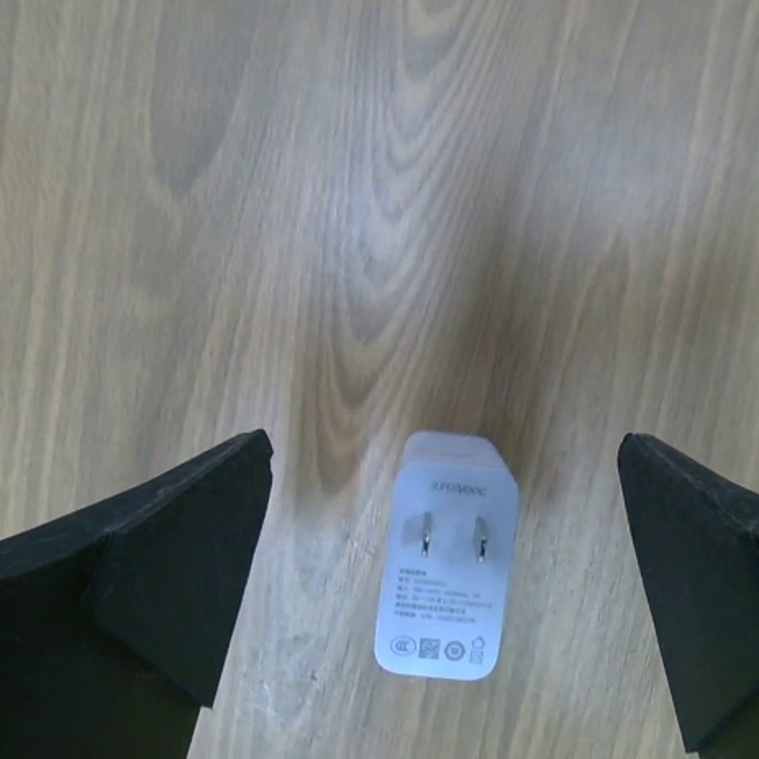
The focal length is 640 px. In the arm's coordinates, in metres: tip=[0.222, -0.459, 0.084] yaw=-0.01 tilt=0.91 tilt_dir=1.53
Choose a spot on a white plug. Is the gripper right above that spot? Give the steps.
White plug: pixel (456, 497)
Going straight down, the gripper lands at: (445, 432)
Gap right in the picture ≈ 0.002 m
Gap up in the picture ≈ -0.014 m
Picture right, in the arm's axes = (cos(yaw), sin(yaw)) = (cos(-0.01), sin(-0.01)) = (1.000, -0.010)
Picture up, in the arm's axes = (-sin(yaw), cos(yaw)) = (0.010, 1.000)
Move = gap right · picture right + gap up · picture up = 0.002 · (1.000, -0.010) + (-0.014) · (0.010, 1.000) = (0.002, -0.014) m
Target = tip + move = (0.222, -0.459) + (0.002, -0.014) = (0.224, -0.473) m
Length of the move = √(0.002² + (-0.014)²) = 0.014 m
Lined up (within 0.02 m)? 0.014 < 0.02, so yes
